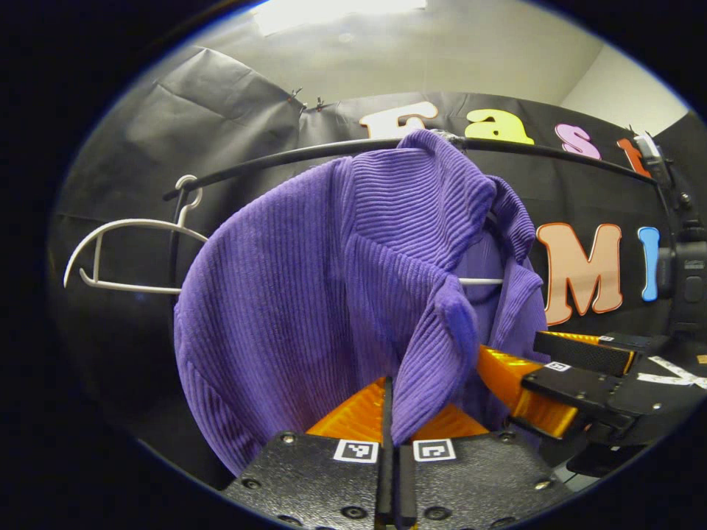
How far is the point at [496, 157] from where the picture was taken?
Looks like 0.504 metres.
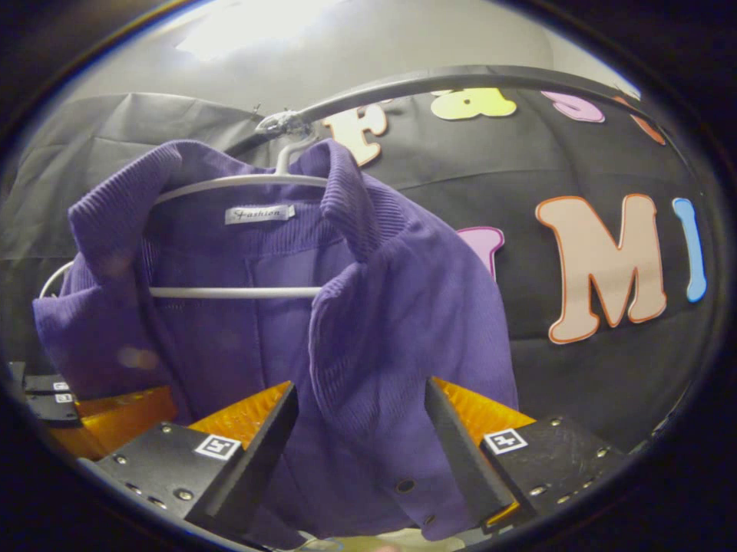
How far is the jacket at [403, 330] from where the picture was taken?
Looks like 0.158 metres.
